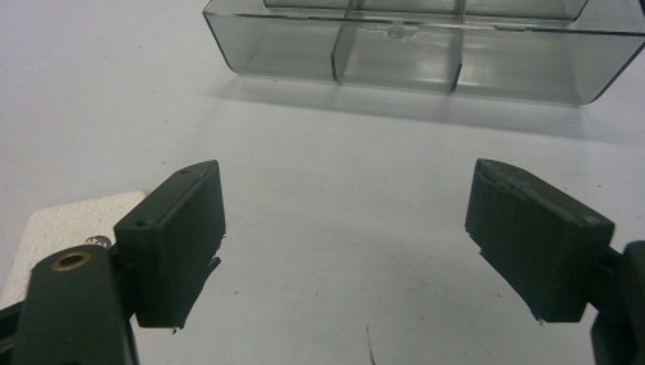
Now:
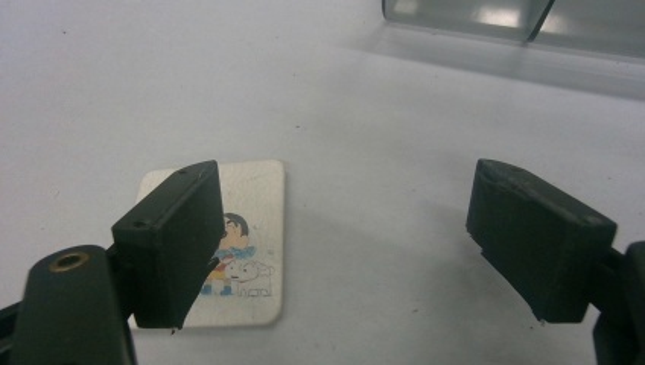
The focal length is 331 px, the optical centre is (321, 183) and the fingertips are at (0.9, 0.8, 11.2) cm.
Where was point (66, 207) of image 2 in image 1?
out of view
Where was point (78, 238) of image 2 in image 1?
out of view
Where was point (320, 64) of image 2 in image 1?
[186, 111]
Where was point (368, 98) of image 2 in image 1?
[220, 134]
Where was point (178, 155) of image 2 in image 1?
[66, 195]
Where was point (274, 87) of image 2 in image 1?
[148, 132]
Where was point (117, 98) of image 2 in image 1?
[16, 152]
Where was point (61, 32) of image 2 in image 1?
out of view
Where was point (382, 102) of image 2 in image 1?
[230, 137]
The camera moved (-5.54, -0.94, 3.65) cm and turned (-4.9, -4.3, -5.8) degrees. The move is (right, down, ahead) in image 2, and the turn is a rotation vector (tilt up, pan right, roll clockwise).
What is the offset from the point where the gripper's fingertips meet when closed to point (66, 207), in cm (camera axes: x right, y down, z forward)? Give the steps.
Match in image 1: out of view, so can't triangulate
Estimated depth ≈ 13.1 cm
Right of the camera = (x - centre x) * depth / focal length = (66 - 321) * 13.1 / 331 = -10.1 cm
Down from the camera = (y - centre y) * depth / focal length = (207 - 183) * 13.1 / 331 = 0.9 cm
From the fingertips = (right, down, depth) - fingertips = (-10.1, 0.9, 13.1) - (0.9, 0.8, 11.2) = (-11.0, 0.1, 1.9) cm
Would the fingertips close on that exact spot? no
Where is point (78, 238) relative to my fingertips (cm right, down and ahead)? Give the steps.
Match in image 1: out of view, so can't triangulate
Estimated depth ≈ 12.4 cm
Right of the camera = (x - centre x) * depth / focal length = (78 - 321) * 12.4 / 331 = -9.1 cm
Down from the camera = (y - centre y) * depth / focal length = (238 - 183) * 12.4 / 331 = 2.1 cm
From the fingertips = (right, down, depth) - fingertips = (-9.1, 2.1, 12.4) - (0.9, 0.8, 11.2) = (-10.0, 1.3, 1.2) cm
Would the fingertips close on that exact spot? no
